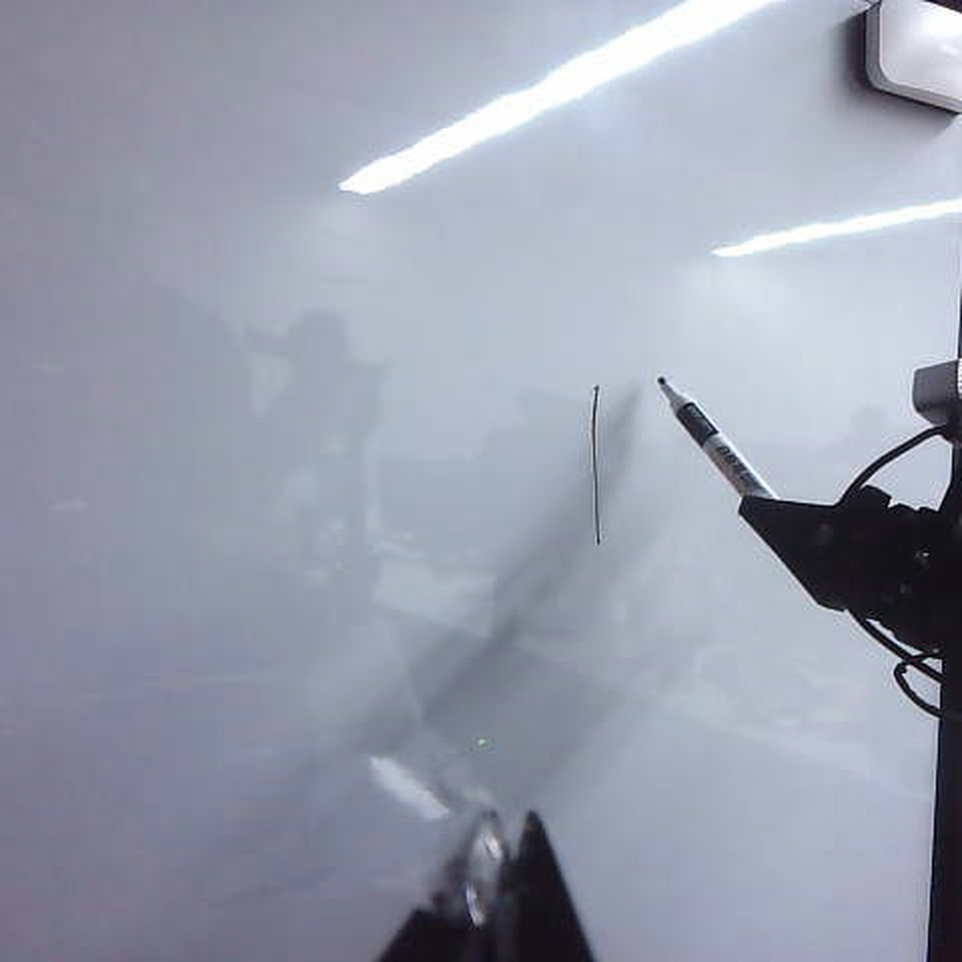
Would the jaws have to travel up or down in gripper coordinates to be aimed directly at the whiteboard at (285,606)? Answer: down
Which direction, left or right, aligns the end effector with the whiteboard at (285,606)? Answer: left
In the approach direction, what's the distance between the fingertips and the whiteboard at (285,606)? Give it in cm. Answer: 30.3 cm
